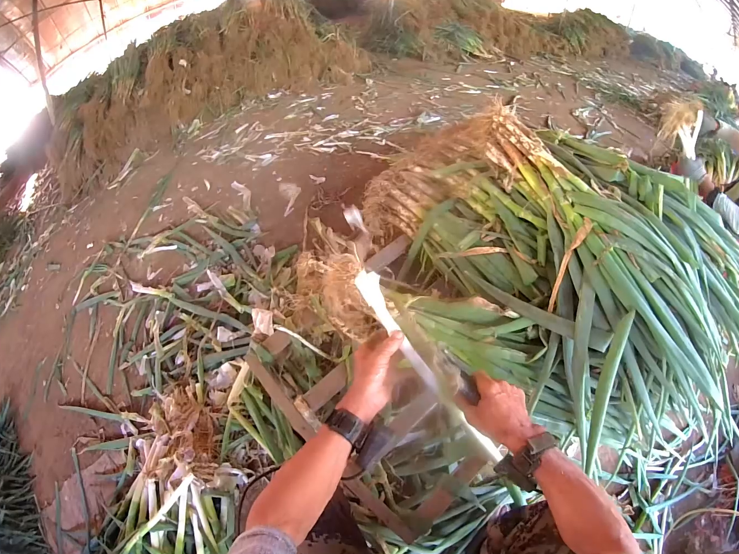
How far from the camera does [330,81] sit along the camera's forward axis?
256.8 centimetres

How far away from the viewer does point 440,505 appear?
1.725ft

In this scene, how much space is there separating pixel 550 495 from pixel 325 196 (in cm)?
146.8

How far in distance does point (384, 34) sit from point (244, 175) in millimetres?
2789

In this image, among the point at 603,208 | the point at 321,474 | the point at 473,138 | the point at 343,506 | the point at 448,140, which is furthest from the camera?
the point at 448,140

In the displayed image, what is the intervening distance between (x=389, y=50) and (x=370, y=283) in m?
3.779

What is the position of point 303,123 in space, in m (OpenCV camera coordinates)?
(-0.469, -1.005, 2.055)

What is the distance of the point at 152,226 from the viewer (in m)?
1.542

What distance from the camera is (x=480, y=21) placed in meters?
3.383

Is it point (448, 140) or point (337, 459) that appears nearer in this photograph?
point (337, 459)

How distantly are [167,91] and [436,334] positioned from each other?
8.508ft

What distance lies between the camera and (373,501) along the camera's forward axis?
0.536m

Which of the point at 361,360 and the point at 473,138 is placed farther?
the point at 473,138

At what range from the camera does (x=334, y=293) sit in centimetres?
61.5

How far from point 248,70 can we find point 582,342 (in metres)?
2.899

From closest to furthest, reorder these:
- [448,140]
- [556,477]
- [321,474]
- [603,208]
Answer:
1. [556,477]
2. [321,474]
3. [603,208]
4. [448,140]

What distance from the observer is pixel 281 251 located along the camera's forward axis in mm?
1382

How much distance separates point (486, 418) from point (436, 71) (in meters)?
3.437

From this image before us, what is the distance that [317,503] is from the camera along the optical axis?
373mm

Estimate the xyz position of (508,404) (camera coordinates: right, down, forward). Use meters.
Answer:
(0.195, 0.185, 0.432)

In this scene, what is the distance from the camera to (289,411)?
652 mm

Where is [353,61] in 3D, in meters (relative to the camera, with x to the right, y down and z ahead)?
(-0.231, -1.996, 2.696)

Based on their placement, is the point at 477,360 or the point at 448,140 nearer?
the point at 477,360
